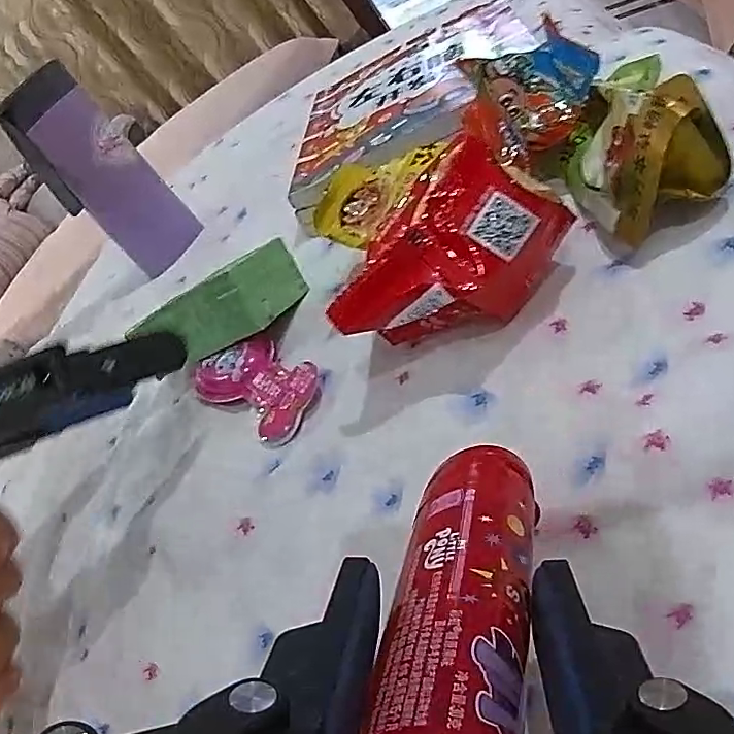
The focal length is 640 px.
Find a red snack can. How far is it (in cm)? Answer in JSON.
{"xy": [458, 633], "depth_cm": 9.4}
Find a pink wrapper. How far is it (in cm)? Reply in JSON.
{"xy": [260, 381], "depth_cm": 26.7}
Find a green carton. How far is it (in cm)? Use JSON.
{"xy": [229, 303], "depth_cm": 27.0}
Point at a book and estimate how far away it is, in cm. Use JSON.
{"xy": [374, 117], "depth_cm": 34.1}
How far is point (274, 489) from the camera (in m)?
0.227
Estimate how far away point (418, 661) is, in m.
0.091
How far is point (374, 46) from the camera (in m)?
0.560
